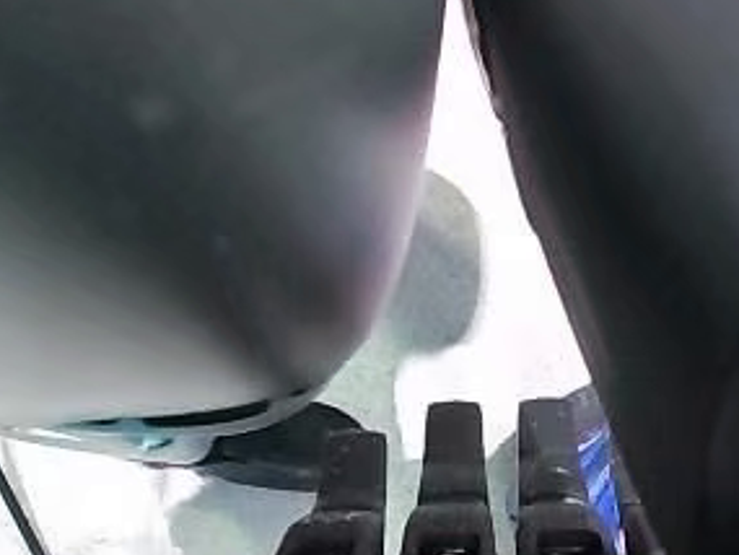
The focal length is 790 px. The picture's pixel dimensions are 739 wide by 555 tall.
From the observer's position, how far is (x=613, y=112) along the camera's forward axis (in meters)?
0.06

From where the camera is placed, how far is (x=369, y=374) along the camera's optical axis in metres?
0.62

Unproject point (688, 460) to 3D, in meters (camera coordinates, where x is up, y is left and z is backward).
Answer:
(-0.013, -0.023, -0.053)

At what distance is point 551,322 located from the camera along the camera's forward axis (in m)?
0.64

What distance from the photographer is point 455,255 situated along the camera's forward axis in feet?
2.10

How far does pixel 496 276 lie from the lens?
2.101ft

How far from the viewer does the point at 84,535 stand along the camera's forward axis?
23.47 inches

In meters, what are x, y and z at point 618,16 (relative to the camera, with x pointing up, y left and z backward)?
(0.022, -0.021, -0.065)

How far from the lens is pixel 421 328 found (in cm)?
62.6

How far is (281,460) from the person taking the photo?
1.829 ft

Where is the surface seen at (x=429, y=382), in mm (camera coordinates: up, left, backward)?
(-82, -48, -617)

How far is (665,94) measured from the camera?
0.06m
